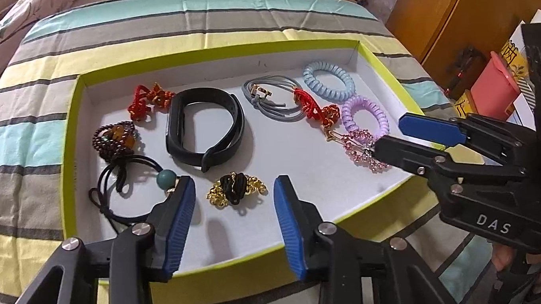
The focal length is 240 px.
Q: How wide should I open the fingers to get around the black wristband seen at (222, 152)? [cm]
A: about 5.0 cm
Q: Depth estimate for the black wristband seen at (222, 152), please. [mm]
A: about 150 mm
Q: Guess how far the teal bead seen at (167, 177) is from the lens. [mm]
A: about 138 mm
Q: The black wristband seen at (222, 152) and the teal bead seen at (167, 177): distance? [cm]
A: about 3.7 cm
